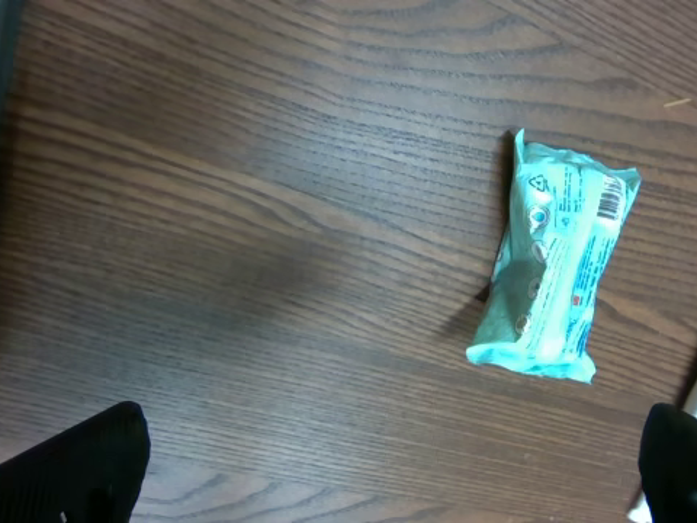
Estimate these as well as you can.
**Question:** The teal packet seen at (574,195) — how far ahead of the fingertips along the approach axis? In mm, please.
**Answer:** about 161 millimetres

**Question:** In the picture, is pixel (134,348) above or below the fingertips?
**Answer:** above

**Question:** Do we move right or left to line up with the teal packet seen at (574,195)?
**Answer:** right

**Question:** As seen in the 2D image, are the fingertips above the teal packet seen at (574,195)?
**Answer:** no

